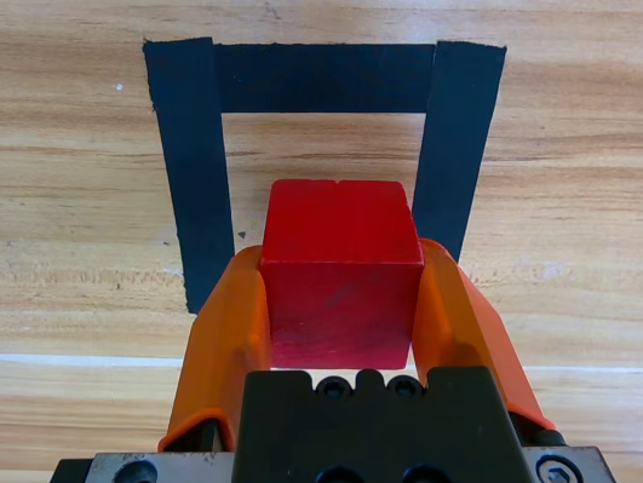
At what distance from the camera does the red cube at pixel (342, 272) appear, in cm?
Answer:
11.6 cm.
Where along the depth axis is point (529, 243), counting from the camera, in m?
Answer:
0.171 m.
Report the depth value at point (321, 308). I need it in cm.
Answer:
12.2 cm.
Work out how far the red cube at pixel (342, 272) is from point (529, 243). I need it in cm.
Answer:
8.9 cm.
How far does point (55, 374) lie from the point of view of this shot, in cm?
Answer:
21.1 cm.
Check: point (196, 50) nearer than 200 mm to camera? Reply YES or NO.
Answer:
YES.
